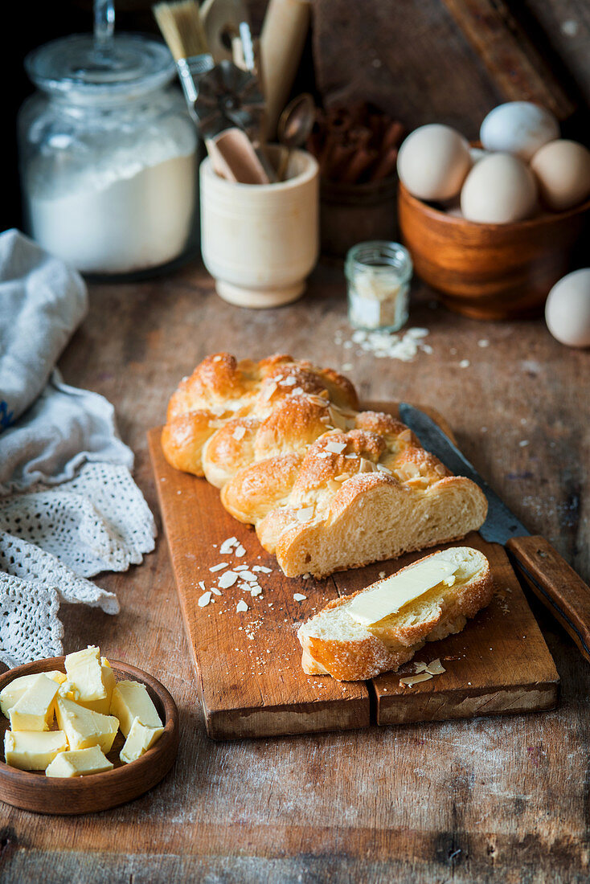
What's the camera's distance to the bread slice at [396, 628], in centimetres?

The depth is 74.8 cm.

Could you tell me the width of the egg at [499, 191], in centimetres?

It measures about 4.9 cm.

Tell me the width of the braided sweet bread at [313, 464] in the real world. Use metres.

Looks like 0.112 m.

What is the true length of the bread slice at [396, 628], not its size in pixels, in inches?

Looks like 4.5 in.

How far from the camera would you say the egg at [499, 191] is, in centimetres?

Maybe 97.9 cm.

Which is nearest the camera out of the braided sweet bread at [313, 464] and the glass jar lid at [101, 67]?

The braided sweet bread sits closer.

